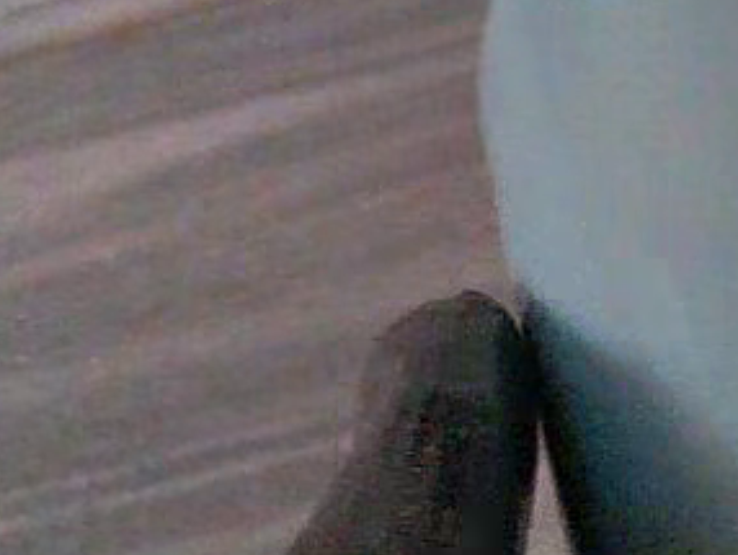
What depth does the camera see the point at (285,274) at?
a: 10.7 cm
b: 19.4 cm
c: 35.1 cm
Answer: b
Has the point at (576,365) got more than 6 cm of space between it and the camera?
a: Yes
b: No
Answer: a
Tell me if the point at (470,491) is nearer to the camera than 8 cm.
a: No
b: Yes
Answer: b
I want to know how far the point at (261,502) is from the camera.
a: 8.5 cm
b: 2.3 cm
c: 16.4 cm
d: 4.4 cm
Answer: c
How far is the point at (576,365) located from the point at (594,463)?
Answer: 0.9 cm.
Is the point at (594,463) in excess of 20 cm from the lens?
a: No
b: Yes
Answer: a
